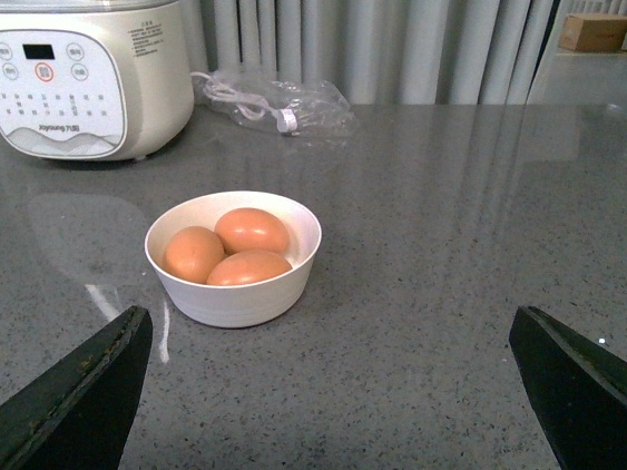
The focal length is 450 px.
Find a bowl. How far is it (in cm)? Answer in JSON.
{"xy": [247, 305], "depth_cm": 26.6}
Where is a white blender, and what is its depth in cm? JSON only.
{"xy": [81, 51], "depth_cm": 42.2}
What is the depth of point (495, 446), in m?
0.217
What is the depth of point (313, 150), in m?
0.552
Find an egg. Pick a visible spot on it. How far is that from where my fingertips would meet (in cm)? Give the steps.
Where the fingertips would meet: at (321, 318), depth ~ 10.0 cm
Egg: at (253, 266), depth ~ 27.3 cm
Forward = object depth - fingertip depth = 27.3 - 10.0 = 17.3 cm
Right of the fingertips ~ -2.9 cm
Down from the fingertips ~ 0.7 cm
Straight-line distance = sqrt(forward**2 + right**2 + down**2) = sqrt(17.3**2 + (-2.9)**2 + 0.7**2) = 17.6 cm
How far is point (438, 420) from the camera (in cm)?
23.0
